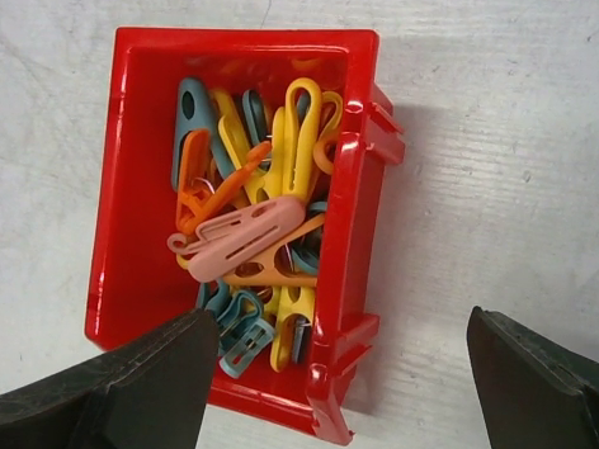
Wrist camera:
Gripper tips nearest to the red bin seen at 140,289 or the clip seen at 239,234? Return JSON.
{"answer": "clip"}
